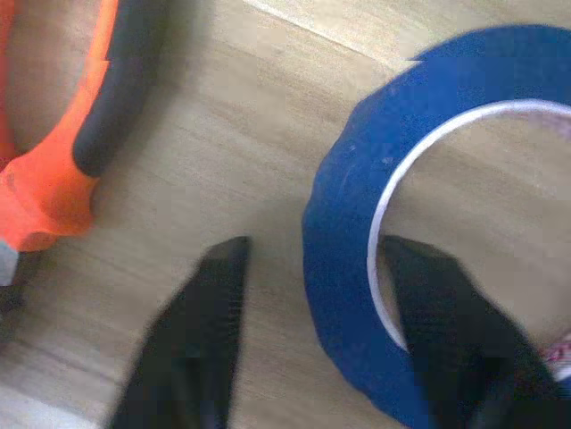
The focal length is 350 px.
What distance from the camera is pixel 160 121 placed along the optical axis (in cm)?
9.8

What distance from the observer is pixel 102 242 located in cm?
10.1

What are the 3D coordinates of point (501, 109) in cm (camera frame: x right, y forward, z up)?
(6.0, 9.4, 2.9)

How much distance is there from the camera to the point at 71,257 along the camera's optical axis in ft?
0.331

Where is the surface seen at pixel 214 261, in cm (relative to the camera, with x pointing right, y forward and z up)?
(-1.6, 8.2, -1.1)

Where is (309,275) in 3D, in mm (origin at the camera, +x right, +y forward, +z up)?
(8, 100, -17)

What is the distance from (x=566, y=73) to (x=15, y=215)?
0.474 feet

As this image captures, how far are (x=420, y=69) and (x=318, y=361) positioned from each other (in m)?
0.087

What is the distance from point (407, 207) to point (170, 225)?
0.069m

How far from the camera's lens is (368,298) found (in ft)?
0.305

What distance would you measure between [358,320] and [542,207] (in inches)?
2.62

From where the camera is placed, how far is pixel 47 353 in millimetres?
104

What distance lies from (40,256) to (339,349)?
3.51 inches

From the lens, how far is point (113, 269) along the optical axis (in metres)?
0.103

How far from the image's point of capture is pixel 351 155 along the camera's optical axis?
94 mm

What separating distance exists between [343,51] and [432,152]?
0.038 meters

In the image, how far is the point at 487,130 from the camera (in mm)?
100

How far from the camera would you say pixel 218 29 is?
0.096 m
